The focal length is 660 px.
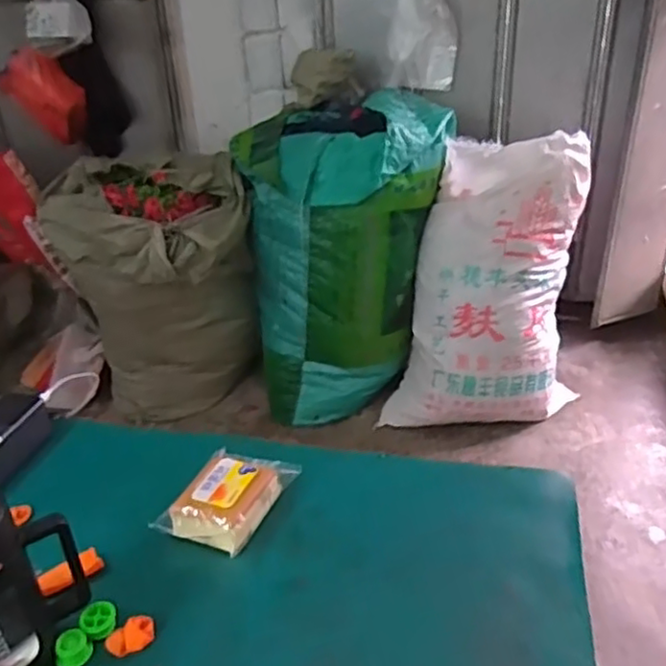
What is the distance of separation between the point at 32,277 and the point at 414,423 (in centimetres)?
147.7

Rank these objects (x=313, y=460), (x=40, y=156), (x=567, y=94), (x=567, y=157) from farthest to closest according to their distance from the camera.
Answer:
(x=40, y=156), (x=567, y=94), (x=567, y=157), (x=313, y=460)

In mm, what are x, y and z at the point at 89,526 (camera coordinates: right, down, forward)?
(-228, 181, 623)

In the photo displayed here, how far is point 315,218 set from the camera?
5.459ft

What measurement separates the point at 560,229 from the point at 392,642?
1336mm

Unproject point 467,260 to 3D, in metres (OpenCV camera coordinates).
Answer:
(0.335, -0.180, 1.648)

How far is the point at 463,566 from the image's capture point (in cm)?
56.4

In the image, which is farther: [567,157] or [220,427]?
[220,427]

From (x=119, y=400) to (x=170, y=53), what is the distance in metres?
1.123

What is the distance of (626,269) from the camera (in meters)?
2.028

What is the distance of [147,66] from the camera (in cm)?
217.8

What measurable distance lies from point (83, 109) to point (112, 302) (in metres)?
0.808

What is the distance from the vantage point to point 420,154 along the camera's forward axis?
5.292 feet

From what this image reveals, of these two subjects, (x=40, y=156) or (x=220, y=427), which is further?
(x=40, y=156)

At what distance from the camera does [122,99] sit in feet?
7.350

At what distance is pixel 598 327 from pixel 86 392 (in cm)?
163.0

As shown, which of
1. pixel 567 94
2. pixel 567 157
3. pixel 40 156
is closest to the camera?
pixel 567 157

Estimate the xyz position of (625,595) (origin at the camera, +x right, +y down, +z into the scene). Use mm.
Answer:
(590, 530, 1340)

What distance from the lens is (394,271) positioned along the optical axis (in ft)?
5.703

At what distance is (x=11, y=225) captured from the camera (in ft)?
7.506

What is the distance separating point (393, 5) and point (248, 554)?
68.96 inches

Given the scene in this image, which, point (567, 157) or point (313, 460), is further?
point (567, 157)

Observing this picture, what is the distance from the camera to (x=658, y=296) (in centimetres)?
210.4
